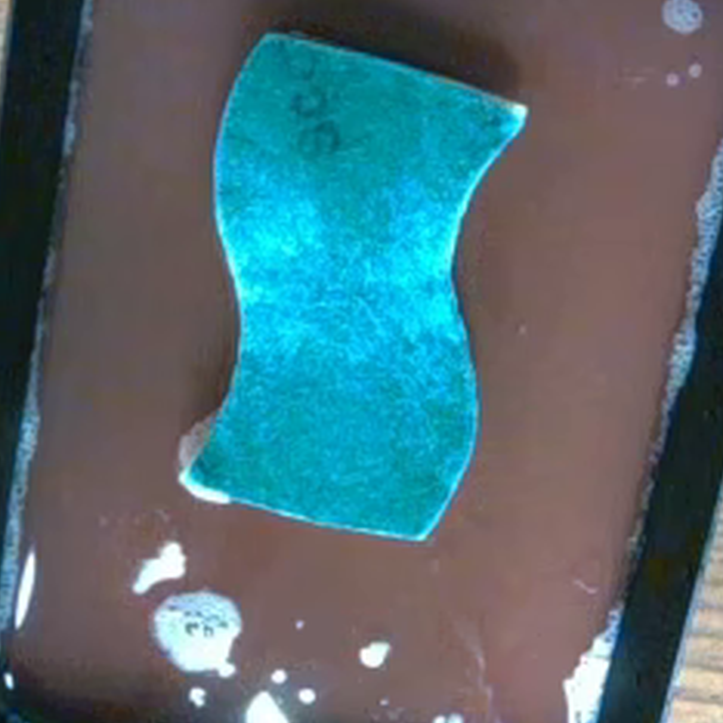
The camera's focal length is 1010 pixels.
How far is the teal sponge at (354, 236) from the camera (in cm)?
24.9
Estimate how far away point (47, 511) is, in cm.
27.2
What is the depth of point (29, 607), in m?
0.276
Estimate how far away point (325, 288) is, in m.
0.245
